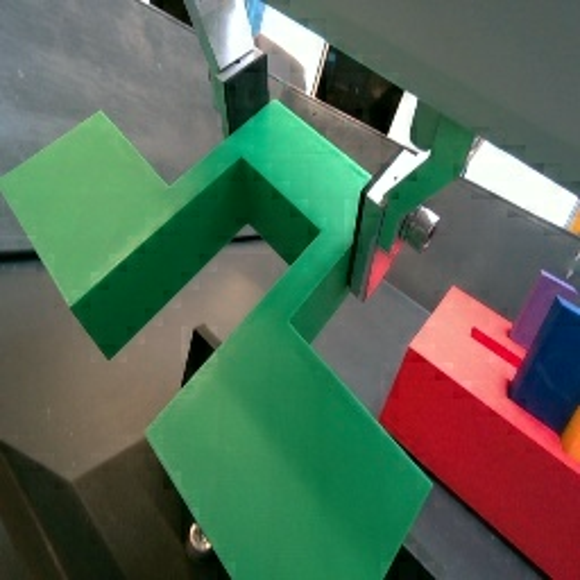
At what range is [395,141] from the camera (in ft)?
1.76

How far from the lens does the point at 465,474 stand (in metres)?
0.22

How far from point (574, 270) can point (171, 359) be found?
0.48 meters

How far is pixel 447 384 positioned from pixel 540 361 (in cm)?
6.1

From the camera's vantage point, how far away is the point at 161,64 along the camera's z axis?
14.76 inches

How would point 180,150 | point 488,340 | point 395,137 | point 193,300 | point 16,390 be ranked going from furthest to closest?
point 395,137 → point 180,150 → point 488,340 → point 193,300 → point 16,390

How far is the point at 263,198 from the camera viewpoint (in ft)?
0.46

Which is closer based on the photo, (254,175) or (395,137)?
(254,175)

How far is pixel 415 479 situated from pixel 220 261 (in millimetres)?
294

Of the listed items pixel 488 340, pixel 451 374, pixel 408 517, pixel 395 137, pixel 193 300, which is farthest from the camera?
pixel 395 137

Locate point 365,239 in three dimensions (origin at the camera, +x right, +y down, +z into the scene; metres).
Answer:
(0.026, -0.012, 0.114)

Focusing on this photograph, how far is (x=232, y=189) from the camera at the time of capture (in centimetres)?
14.4

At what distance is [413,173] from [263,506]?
7.7cm

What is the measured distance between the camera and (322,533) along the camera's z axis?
0.08 m

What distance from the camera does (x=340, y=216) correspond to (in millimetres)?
126

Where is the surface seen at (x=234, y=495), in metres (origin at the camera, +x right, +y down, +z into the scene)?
(-0.012, 0.038, 0.087)

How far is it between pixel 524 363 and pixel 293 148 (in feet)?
0.66

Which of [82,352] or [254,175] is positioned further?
[82,352]

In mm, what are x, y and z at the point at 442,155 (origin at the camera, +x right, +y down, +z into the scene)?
(41, -26, 90)

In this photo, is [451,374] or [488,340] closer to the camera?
[451,374]

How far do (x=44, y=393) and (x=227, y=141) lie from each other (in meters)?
0.13

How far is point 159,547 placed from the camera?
0.13m

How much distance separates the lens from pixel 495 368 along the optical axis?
268 mm
